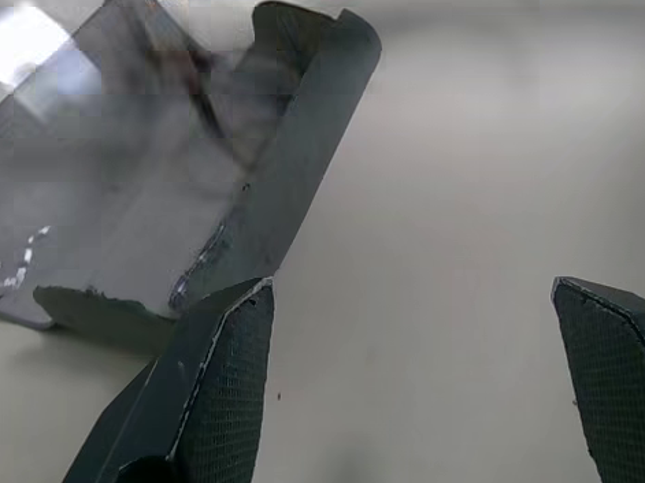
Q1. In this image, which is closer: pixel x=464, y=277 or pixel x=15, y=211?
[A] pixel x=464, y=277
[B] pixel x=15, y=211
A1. [A] pixel x=464, y=277

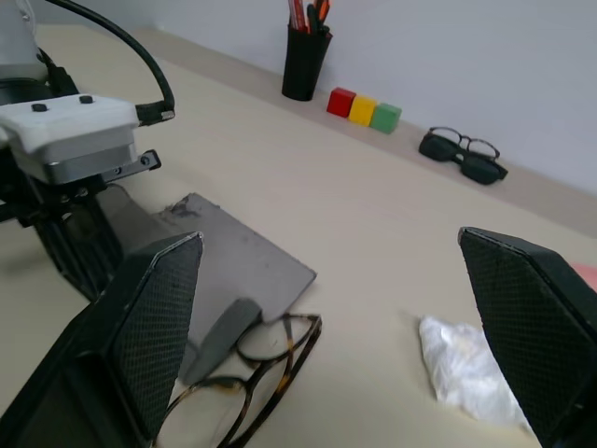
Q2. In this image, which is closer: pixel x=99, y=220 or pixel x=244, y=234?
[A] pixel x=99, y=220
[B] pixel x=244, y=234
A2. [A] pixel x=99, y=220

